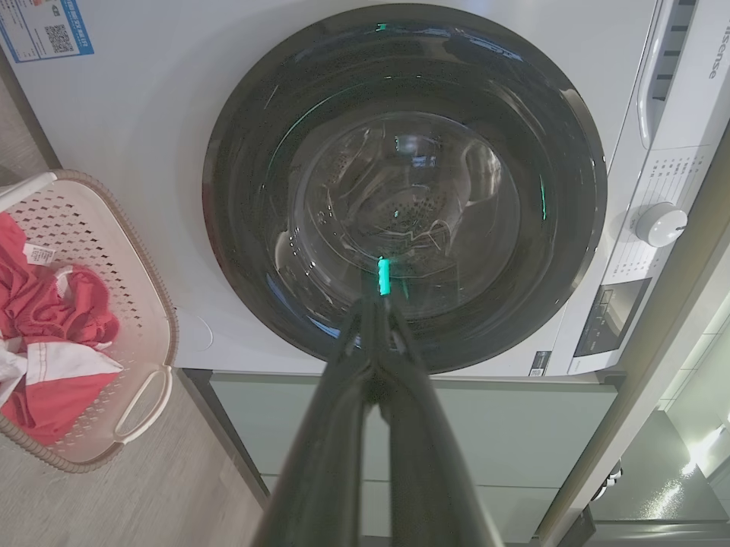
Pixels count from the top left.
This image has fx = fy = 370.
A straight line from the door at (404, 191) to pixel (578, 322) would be 13.4 inches long.
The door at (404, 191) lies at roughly 19.1 inches from the camera.
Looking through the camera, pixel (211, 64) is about 15.8 inches away.
